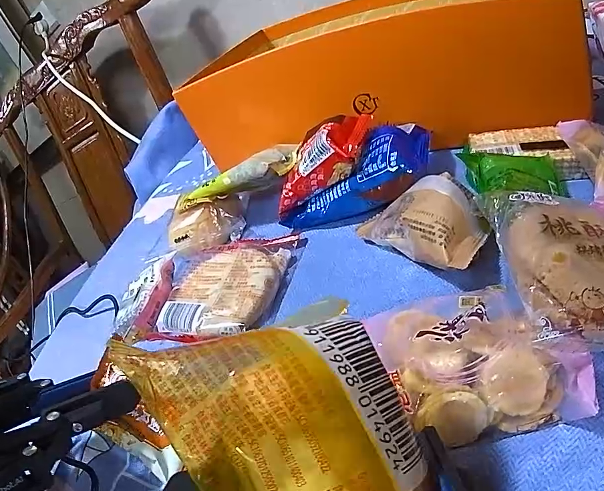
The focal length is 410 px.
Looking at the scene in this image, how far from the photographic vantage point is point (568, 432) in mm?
123

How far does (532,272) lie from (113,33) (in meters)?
0.897

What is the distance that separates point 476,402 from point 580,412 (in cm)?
4.2

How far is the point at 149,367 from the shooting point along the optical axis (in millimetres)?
88

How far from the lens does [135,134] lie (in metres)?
0.920

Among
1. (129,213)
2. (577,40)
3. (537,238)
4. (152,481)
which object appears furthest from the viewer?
(129,213)

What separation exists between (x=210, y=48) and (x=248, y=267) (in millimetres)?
605

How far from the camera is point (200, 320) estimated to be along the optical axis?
0.794ft

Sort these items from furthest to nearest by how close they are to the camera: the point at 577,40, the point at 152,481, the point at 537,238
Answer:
1. the point at 577,40
2. the point at 152,481
3. the point at 537,238

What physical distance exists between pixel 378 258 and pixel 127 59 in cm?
79.2

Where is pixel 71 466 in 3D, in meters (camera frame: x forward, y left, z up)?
(0.217, 0.161, -0.138)

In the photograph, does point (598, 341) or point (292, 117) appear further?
point (292, 117)

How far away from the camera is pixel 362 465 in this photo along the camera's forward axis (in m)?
0.076

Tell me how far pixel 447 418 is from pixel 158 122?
2.022 ft

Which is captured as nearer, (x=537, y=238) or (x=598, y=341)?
(x=598, y=341)

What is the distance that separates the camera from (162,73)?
0.606 m

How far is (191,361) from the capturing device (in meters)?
0.088

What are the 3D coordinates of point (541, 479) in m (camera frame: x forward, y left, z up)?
(0.114, -0.088, -0.082)

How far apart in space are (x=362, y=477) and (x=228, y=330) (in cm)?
16.8

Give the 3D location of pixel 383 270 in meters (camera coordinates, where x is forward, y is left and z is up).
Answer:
(0.238, -0.047, -0.014)

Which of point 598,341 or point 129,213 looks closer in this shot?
point 598,341

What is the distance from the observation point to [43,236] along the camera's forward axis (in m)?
1.097

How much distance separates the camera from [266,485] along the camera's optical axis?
7.5 centimetres
